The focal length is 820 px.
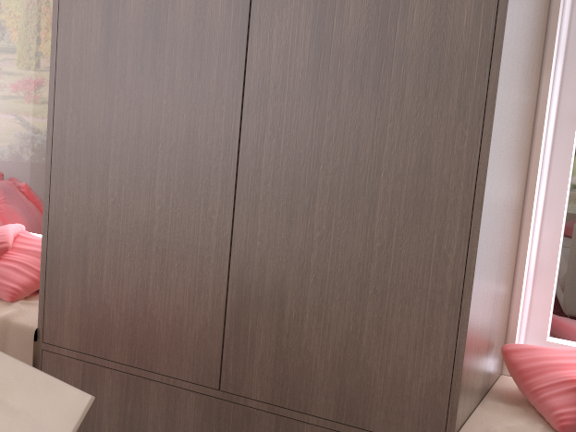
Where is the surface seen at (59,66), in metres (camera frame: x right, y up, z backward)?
(-0.72, 0.47, -2.57)

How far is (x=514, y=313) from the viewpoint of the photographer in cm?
262

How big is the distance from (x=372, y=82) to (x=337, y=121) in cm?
14

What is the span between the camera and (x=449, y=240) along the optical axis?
2080 mm

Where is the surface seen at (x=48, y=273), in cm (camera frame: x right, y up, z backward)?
(-78, -19, -268)

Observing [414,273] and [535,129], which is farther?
[535,129]

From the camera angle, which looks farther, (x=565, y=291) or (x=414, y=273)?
(x=565, y=291)

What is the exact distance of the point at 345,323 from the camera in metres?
2.23

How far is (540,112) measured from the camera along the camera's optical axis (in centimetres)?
253

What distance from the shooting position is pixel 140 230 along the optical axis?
250 centimetres

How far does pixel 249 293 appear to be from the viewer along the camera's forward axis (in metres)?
2.35

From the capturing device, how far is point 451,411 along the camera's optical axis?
6.96ft

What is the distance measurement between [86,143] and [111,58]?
278mm

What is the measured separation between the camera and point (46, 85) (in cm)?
353

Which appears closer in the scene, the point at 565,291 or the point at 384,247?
the point at 384,247

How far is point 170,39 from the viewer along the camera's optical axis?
2386 millimetres

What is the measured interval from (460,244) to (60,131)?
4.32 feet

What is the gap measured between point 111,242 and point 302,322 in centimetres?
68

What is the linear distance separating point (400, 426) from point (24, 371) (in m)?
1.00

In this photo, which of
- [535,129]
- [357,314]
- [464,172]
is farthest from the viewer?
[535,129]

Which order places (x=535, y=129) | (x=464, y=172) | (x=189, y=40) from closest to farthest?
1. (x=464, y=172)
2. (x=189, y=40)
3. (x=535, y=129)

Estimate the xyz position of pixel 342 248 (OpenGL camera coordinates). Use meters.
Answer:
(0.15, -0.09, -2.21)

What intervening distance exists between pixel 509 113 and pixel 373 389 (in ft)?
2.70
